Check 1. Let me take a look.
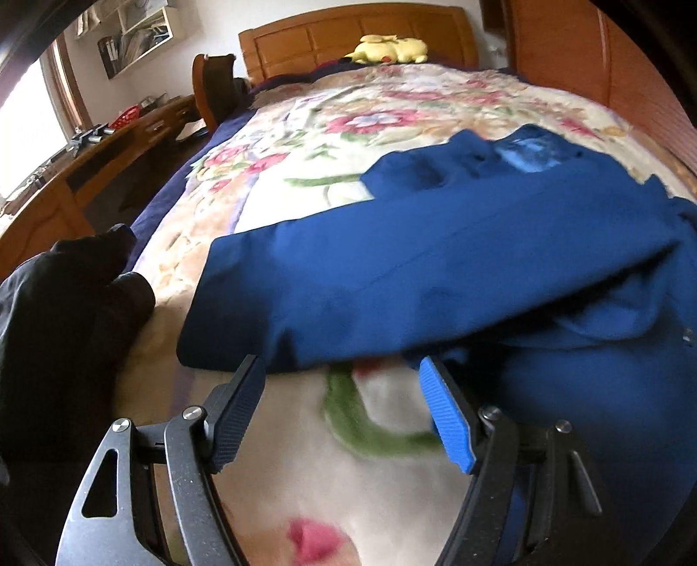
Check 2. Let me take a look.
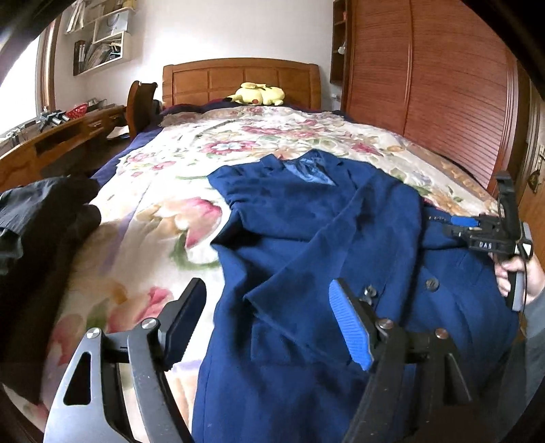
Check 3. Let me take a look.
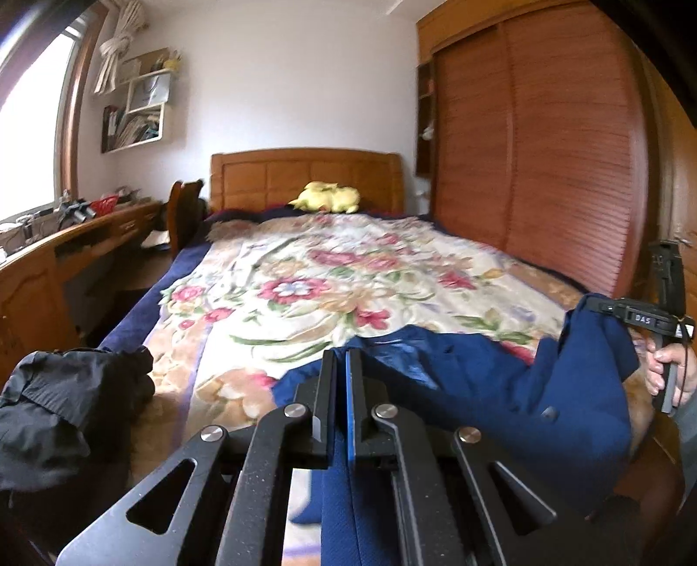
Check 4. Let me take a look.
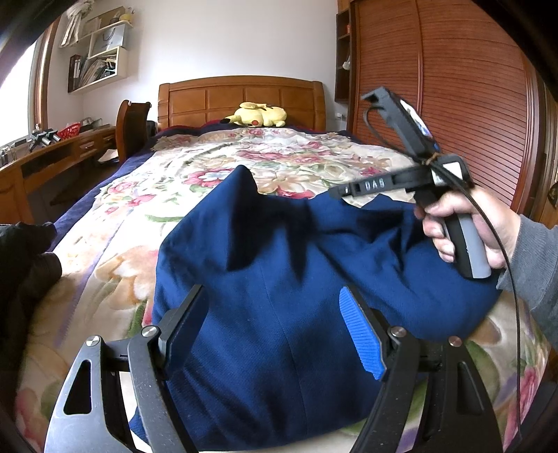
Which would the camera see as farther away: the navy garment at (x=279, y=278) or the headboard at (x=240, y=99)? headboard
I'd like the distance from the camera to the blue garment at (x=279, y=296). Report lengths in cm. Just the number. 17
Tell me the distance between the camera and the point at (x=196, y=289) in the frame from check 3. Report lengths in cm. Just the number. 69
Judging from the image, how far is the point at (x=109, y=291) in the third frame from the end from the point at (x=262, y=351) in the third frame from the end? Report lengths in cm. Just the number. 18
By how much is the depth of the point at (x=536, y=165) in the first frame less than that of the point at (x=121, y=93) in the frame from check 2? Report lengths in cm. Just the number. 100
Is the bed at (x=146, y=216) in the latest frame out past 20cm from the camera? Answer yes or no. Yes
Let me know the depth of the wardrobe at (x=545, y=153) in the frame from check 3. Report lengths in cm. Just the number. 76
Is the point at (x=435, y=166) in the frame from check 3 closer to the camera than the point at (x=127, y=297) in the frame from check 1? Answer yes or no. No
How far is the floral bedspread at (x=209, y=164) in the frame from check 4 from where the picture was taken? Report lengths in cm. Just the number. 68
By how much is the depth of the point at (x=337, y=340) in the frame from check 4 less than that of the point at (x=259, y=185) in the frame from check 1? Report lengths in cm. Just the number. 18
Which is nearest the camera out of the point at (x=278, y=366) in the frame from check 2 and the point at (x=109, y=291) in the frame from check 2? point at (x=278, y=366) in the frame from check 2
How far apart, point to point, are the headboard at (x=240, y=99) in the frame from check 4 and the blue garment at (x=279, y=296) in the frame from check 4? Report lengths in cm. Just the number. 166
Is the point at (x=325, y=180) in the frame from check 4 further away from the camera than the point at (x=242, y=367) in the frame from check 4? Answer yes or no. Yes
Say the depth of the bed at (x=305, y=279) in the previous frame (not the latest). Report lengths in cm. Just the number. 77
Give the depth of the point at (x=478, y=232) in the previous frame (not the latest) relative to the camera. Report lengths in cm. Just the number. 128
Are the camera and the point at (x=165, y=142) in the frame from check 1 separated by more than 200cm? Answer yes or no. No
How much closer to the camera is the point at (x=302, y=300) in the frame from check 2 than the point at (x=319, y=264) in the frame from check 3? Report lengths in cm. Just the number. 73
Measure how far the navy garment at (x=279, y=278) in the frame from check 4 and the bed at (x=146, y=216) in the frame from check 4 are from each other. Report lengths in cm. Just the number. 31
